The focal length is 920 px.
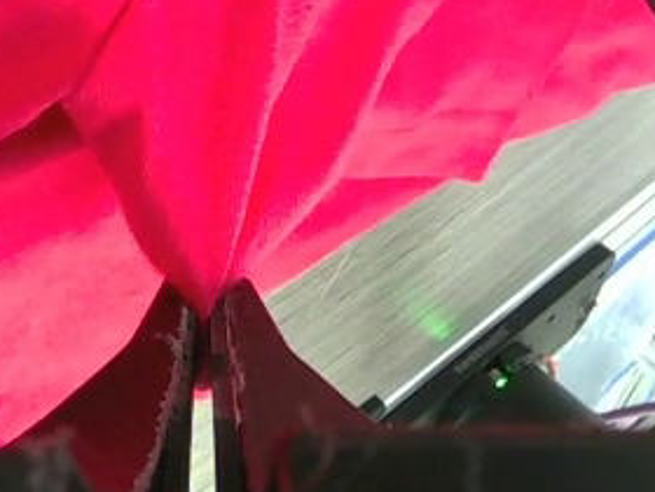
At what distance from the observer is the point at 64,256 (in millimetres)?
167

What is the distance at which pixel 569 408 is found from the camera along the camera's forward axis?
410 millimetres

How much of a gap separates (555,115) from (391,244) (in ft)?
0.204

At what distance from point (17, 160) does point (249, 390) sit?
0.241 ft

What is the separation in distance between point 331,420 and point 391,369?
0.285 meters

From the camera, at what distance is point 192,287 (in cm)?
13.0

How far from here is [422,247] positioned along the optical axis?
311 millimetres

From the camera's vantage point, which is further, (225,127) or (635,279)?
(635,279)

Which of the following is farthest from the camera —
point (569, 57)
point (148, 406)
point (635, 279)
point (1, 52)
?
point (635, 279)

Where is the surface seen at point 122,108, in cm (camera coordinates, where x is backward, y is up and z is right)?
(-13.9, 2.1, -3.2)

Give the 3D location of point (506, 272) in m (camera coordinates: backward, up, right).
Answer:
(-0.392, -0.010, 0.073)

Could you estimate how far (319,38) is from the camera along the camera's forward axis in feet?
0.551

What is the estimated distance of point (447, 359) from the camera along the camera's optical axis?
1.338 ft

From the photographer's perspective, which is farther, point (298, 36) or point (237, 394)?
point (298, 36)

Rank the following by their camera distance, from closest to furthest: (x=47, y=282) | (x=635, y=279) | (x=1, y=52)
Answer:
(x=1, y=52) → (x=47, y=282) → (x=635, y=279)

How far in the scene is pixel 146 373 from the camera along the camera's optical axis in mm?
96

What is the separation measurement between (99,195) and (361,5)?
0.060 meters

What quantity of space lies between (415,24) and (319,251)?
0.235 ft

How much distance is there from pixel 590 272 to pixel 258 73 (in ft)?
1.097

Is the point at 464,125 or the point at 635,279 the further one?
the point at 635,279

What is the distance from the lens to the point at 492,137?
24.7cm

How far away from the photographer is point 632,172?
43.5 centimetres

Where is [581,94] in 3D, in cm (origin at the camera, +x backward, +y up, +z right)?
(-28.0, 4.5, 7.5)
